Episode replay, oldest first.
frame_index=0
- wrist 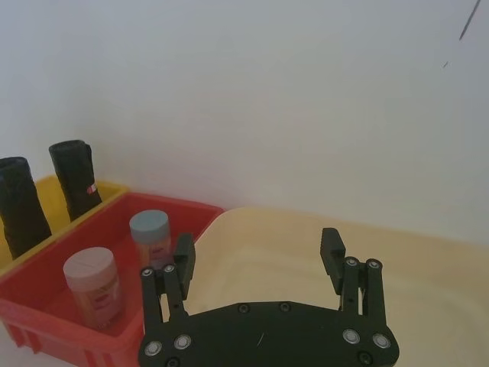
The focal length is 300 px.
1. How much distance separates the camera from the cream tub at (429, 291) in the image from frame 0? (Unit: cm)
35.5cm
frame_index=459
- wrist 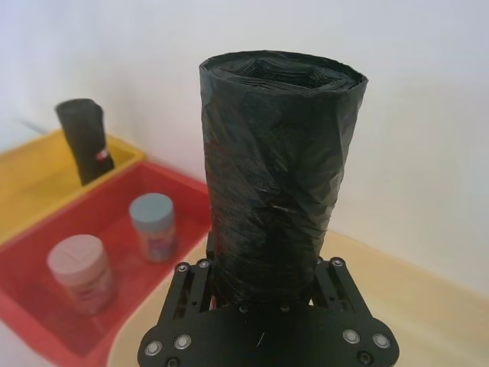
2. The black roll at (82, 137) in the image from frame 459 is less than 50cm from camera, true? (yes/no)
Yes
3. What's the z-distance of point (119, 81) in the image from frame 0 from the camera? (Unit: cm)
44.3cm
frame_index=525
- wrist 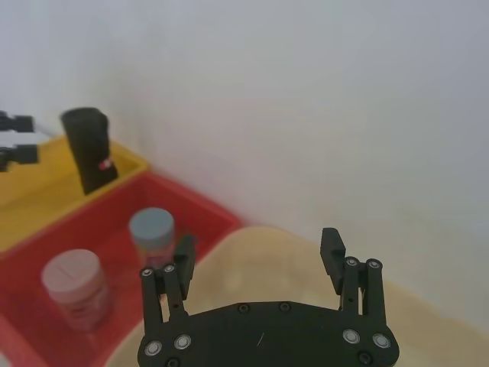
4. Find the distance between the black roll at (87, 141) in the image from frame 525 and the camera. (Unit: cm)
37.4cm
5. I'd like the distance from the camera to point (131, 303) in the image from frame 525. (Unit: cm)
35.0cm
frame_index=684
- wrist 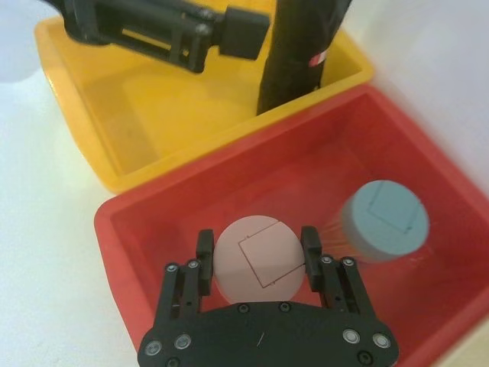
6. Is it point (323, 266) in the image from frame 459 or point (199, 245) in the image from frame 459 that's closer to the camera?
Point (323, 266) in the image from frame 459
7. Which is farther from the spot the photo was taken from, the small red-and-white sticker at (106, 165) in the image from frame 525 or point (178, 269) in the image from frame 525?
The small red-and-white sticker at (106, 165) in the image from frame 525
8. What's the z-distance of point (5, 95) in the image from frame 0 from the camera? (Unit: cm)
53.1cm
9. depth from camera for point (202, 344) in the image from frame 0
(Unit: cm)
10.3cm
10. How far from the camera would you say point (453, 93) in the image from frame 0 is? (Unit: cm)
30.1cm
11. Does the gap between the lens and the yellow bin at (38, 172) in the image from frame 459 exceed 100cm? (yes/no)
No
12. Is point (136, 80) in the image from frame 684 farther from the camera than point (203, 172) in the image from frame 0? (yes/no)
No
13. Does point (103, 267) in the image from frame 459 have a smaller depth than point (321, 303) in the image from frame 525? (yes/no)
Yes
